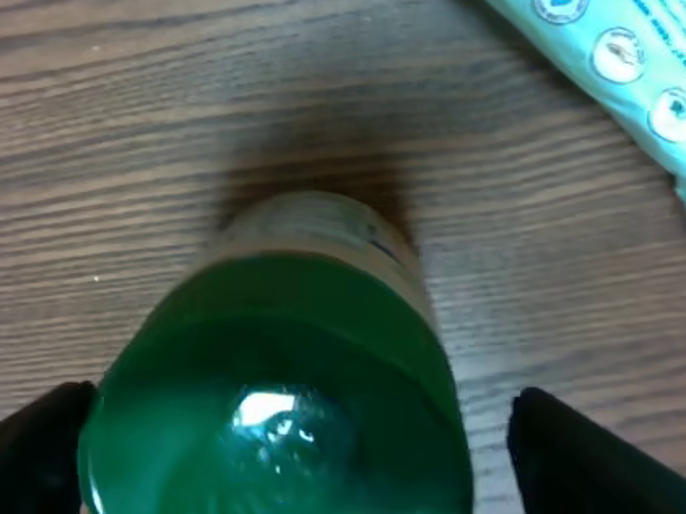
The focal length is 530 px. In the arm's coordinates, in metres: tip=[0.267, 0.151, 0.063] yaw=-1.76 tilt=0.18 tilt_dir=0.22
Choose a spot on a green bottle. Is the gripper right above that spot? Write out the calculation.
Green bottle: at (282, 368)
Going straight down, the gripper lands at: (324, 271)
Error right in the picture: about -0.001 m
Error up in the picture: about 0.022 m, after correcting for the viewing angle (in raw pixels, the point is below the landing spot)
Picture right, in the arm's axes = (cos(yaw), sin(yaw)) = (cos(-1.76), sin(-1.76)) = (-0.188, -0.982)
Picture up, in the arm's axes = (-sin(yaw), cos(yaw)) = (0.982, -0.188)
Move = error right * picture right + error up * picture up = -0.001 * (-0.188, -0.982) + 0.022 * (0.982, -0.188) = (0.022, -0.003) m
New position = tip + move = (0.267, 0.151) + (0.022, -0.003) = (0.289, 0.148) m
Length of the move = sqrt(0.022^2 + (-0.003)^2) = 0.022 m
Lined up (within 0.02 m)? 0.022 >= 0.02, so no
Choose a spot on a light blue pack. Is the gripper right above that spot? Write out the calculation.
Light blue pack: at (654, 59)
Going straight down, the gripper lands at: (324, 271)
Error right in the picture: about 0.074 m
Error up in the picture: about 0.063 m
Picture right, in the arm's axes = (cos(yaw), sin(yaw)) = (cos(-1.76), sin(-1.76)) = (-0.188, -0.982)
Picture up, in the arm's axes = (-sin(yaw), cos(yaw)) = (0.982, -0.188)
Move = error right * picture right + error up * picture up = 0.074 * (-0.188, -0.982) + 0.063 * (0.982, -0.188) = (0.048, -0.085) m
New position = tip + move = (0.267, 0.151) + (0.048, -0.085) = (0.315, 0.066) m
Length of the move = sqrt(0.048^2 + (-0.085)^2) = 0.098 m
Lined up (within 0.02 m)? 0.098 >= 0.02, so no
